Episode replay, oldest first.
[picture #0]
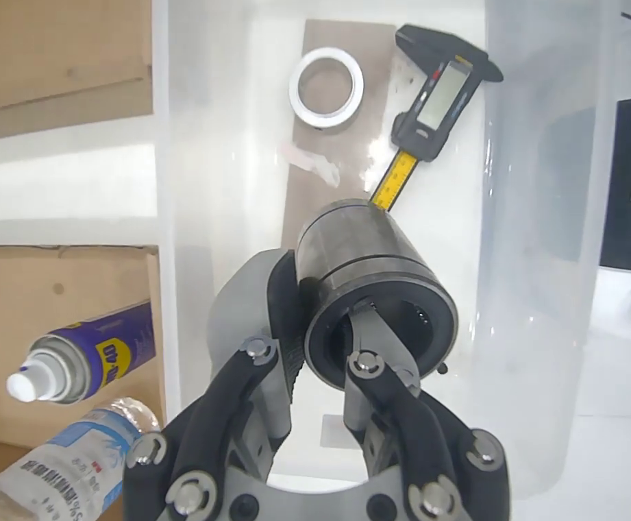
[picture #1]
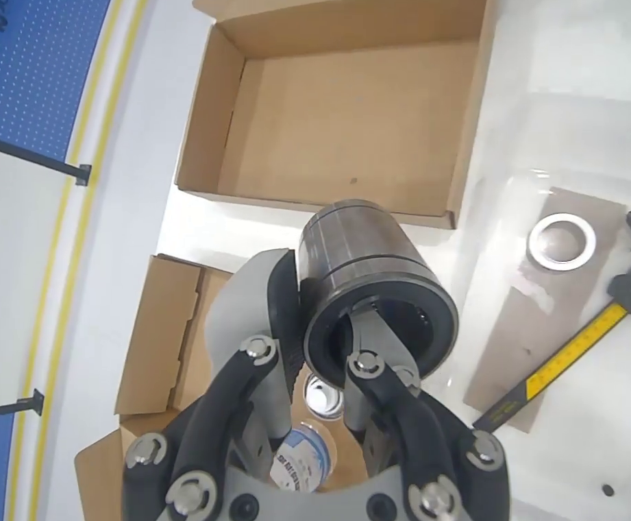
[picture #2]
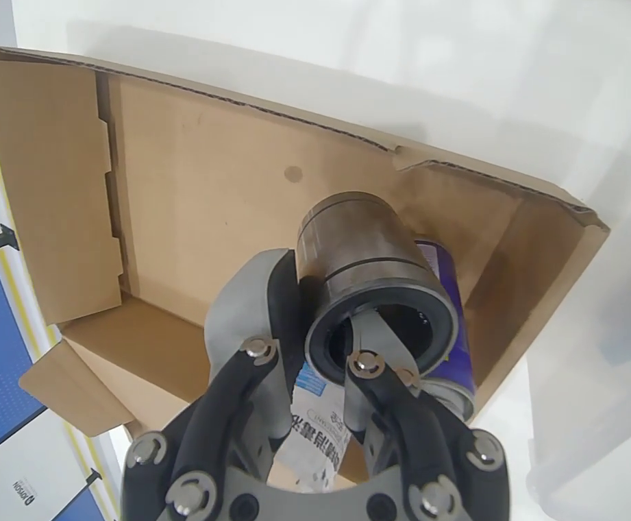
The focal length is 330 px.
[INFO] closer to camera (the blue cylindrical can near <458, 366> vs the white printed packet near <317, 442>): the blue cylindrical can
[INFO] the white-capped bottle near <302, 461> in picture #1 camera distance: 277 millimetres
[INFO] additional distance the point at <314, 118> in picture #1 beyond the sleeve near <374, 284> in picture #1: 301 millimetres
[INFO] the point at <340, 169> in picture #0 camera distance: 236 millimetres
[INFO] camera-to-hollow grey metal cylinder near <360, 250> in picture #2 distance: 119 millimetres
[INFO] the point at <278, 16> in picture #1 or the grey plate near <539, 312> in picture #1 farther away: the point at <278, 16> in picture #1
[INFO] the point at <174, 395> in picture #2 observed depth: 254 millimetres
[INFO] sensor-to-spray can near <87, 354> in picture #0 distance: 180 millimetres
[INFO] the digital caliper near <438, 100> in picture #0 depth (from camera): 210 millimetres
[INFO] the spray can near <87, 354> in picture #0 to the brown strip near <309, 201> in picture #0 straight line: 170 millimetres
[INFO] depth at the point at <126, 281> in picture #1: 1698 millimetres
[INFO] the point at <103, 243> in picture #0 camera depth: 269 millimetres
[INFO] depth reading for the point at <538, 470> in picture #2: 127 millimetres
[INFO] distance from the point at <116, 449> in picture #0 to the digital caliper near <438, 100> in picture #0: 327 millimetres
